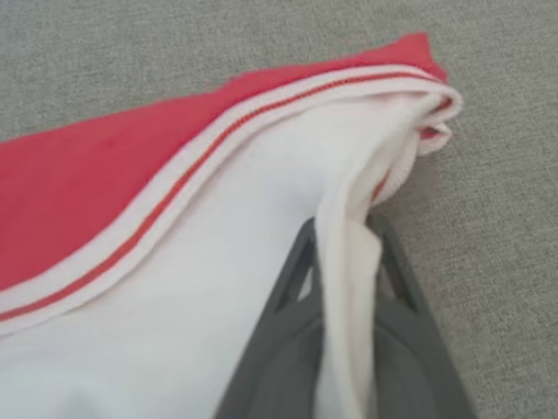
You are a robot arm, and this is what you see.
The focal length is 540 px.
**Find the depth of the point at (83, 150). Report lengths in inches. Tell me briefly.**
Measured from the camera, the point at (83, 150) is 6.9 inches away.

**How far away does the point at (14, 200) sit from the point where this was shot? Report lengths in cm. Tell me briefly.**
Relative to the camera, the point at (14, 200) sits at a depth of 17.1 centimetres.

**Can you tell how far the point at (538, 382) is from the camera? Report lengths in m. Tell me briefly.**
The distance from the camera to the point at (538, 382) is 0.135 metres.

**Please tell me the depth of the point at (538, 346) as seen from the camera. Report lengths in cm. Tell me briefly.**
The point at (538, 346) lies at roughly 14.0 centimetres from the camera.

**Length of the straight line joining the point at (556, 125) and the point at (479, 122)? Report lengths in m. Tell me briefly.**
The Euclidean distance from the point at (556, 125) to the point at (479, 122) measures 0.026 metres.

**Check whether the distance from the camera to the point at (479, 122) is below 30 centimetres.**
Yes

